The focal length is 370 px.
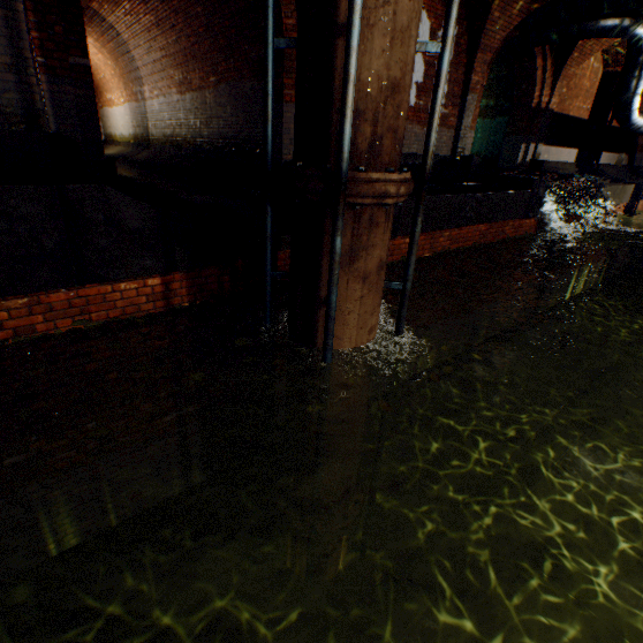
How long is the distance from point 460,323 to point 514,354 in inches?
113

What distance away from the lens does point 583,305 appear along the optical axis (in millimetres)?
15172

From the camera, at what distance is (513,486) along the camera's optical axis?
751 centimetres

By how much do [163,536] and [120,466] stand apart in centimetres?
132

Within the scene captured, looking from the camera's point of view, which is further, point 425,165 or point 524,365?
point 524,365

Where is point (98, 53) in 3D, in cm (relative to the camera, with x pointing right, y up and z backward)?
(-992, 1193, -1552)

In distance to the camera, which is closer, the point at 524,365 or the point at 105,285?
the point at 105,285

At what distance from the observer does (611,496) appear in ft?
25.4

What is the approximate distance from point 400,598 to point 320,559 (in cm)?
133

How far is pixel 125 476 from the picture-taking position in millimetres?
4978

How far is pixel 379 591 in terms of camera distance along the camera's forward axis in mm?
5597

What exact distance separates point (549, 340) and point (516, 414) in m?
4.49

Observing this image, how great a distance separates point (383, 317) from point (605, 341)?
34.8 ft

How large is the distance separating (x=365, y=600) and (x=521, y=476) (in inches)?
165

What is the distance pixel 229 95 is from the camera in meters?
9.39

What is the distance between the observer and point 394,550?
6.05 metres

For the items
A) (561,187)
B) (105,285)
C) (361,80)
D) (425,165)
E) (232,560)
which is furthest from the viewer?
(561,187)

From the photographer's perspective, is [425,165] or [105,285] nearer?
[425,165]

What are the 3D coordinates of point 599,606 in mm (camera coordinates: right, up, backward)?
(4022, -4116, -5686)

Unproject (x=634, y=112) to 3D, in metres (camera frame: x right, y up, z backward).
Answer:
(9.22, 6.22, -10.98)

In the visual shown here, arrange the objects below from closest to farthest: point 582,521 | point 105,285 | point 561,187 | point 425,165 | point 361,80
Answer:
point 361,80, point 425,165, point 105,285, point 582,521, point 561,187

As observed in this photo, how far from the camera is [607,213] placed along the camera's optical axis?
14.3 meters

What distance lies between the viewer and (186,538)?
545cm
